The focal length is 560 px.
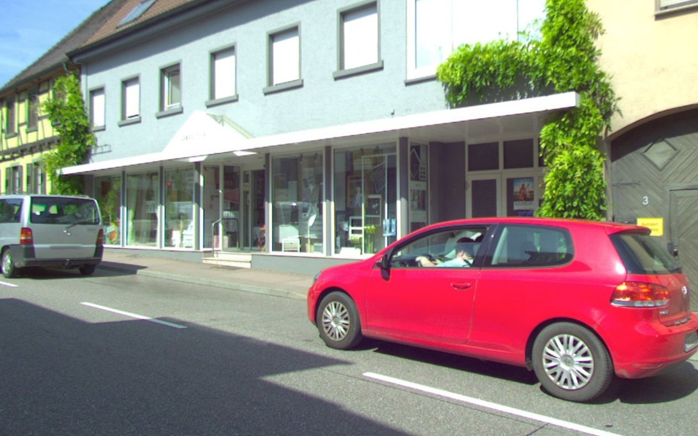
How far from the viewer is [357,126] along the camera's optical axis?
466 inches

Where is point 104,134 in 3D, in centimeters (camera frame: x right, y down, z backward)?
(-811, -273, -1904)

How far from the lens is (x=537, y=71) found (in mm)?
8755

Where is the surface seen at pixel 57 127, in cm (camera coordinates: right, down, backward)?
(-1078, -330, -2132)

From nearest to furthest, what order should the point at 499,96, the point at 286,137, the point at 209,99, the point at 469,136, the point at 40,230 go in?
the point at 499,96
the point at 469,136
the point at 40,230
the point at 286,137
the point at 209,99

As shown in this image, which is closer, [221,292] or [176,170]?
[221,292]

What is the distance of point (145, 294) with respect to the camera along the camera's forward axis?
1110 centimetres

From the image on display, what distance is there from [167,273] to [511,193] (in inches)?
340

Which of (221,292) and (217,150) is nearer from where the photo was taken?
(221,292)

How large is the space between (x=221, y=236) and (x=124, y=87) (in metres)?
6.47

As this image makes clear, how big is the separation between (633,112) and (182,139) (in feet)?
35.0

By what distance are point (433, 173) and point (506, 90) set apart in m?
2.85

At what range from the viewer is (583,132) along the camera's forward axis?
8197 mm

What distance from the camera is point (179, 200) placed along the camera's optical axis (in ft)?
58.6

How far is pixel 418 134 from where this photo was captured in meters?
10.4

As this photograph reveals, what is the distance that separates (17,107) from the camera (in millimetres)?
24426

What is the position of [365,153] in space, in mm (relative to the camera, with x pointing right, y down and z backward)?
(384, -1444, -12903)

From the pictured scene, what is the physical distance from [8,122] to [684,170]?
26622 millimetres

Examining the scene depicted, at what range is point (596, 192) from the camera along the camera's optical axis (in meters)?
8.21

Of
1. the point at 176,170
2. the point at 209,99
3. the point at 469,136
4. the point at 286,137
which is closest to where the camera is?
the point at 469,136

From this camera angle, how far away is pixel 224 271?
14.6m

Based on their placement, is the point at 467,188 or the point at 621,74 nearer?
the point at 621,74

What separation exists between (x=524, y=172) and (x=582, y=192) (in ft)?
9.23
